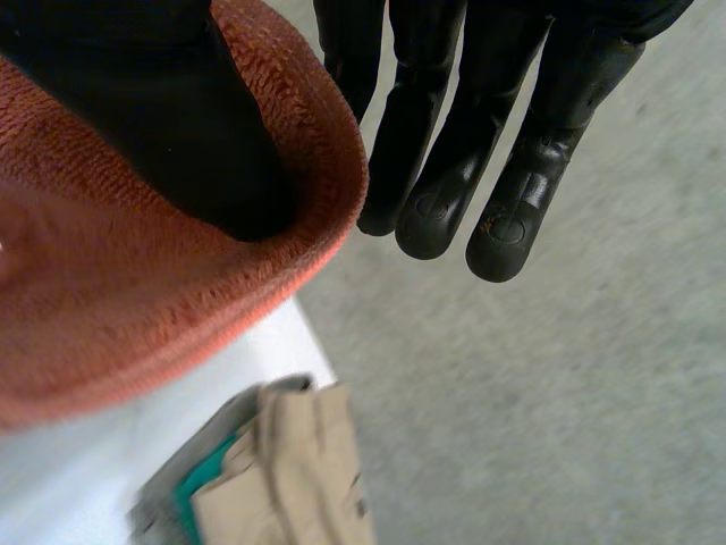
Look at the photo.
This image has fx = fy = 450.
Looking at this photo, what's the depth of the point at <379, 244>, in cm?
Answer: 73.6 centimetres
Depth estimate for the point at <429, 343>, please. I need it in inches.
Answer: 29.5 inches
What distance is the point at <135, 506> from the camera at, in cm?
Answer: 39.2 centimetres
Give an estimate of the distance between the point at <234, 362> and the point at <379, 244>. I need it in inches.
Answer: 11.7 inches
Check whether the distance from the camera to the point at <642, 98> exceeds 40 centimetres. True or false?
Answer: True
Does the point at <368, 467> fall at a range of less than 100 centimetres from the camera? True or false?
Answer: True
